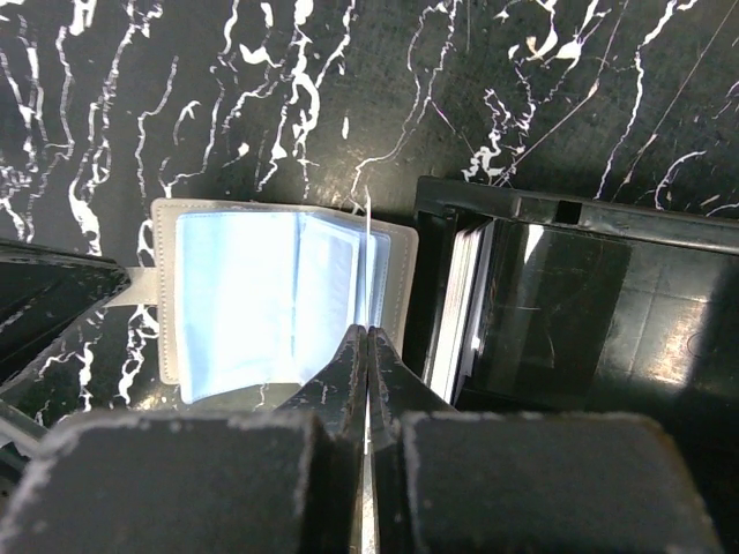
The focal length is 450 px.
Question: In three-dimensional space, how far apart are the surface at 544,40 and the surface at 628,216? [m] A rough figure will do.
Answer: 0.11 m

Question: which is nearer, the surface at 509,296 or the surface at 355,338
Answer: the surface at 355,338

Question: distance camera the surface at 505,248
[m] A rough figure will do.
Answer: 0.22 m

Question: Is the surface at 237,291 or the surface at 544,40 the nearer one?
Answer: the surface at 544,40

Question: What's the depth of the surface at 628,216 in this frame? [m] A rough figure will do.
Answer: 0.13 m

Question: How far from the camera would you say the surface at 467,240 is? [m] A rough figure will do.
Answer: 0.17 m

